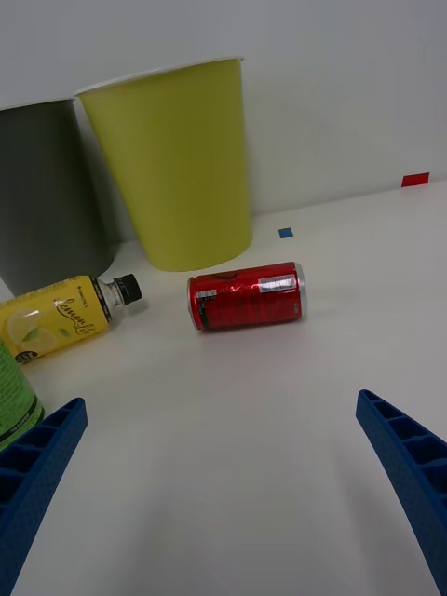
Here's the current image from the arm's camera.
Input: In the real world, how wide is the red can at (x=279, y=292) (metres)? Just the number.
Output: 0.052
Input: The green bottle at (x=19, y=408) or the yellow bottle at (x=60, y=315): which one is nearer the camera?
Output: green bottle
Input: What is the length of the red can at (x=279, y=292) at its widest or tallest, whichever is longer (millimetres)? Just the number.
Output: 104
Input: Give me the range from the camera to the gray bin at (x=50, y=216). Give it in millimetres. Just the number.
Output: 458
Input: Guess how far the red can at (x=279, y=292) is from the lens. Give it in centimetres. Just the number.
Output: 32.0
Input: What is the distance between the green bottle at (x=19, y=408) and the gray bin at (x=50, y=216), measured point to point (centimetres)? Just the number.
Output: 27.9
